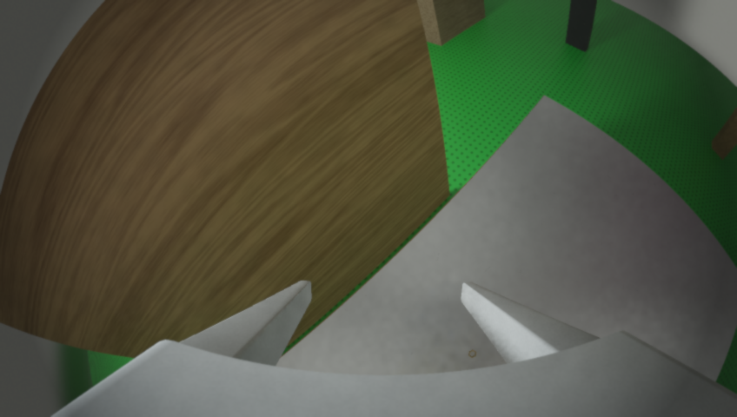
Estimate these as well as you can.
- range to the spot at pixel x=642, y=183: 27.5 cm.
- depth at the spot at pixel x=591, y=107: 122.3 cm.
- excess range of the spot at pixel x=275, y=283 relative to the spot at pixel x=179, y=75: 51.3 cm.
- depth of the spot at pixel x=137, y=125: 29.8 cm.
- viewer distance to the spot at pixel x=509, y=285: 30.6 cm.
